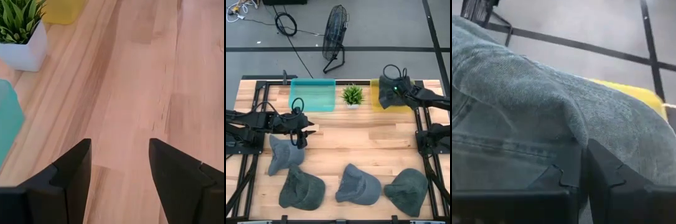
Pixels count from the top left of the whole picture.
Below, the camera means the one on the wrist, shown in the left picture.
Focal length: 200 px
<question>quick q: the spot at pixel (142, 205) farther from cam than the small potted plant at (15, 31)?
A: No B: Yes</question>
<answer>A: No</answer>
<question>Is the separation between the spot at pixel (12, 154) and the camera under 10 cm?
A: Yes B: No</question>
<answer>B: No</answer>
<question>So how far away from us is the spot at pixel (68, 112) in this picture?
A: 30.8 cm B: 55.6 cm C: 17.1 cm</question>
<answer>A: 30.8 cm</answer>
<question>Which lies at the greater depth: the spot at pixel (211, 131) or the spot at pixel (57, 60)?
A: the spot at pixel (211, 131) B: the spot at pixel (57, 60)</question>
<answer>B: the spot at pixel (57, 60)</answer>
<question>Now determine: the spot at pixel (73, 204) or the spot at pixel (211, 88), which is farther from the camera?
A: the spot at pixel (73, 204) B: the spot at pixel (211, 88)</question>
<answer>B: the spot at pixel (211, 88)</answer>
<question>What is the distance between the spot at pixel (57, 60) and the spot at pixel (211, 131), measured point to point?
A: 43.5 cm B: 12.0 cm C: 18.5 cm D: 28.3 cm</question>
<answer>D: 28.3 cm</answer>
